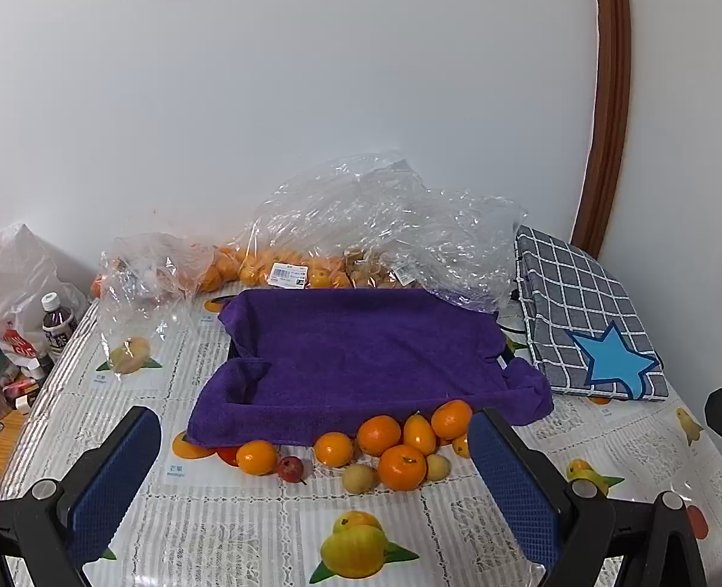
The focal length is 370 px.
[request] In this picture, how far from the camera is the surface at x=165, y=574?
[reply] about 19.3 cm
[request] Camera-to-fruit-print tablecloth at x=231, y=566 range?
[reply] about 21.2 cm
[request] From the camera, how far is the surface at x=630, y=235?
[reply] about 61.9 cm
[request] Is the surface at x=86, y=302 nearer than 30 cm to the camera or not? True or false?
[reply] false
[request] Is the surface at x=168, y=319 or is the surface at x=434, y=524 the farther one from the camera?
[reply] the surface at x=168, y=319
